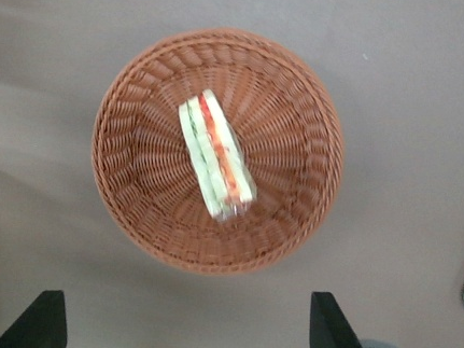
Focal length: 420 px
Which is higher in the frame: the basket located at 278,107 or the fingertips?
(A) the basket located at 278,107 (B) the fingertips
A

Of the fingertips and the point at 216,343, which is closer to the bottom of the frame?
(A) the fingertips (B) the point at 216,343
B

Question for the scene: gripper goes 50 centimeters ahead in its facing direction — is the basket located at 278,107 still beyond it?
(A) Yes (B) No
B

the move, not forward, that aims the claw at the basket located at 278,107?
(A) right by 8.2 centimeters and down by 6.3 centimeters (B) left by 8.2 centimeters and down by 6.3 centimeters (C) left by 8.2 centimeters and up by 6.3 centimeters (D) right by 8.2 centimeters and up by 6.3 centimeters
D

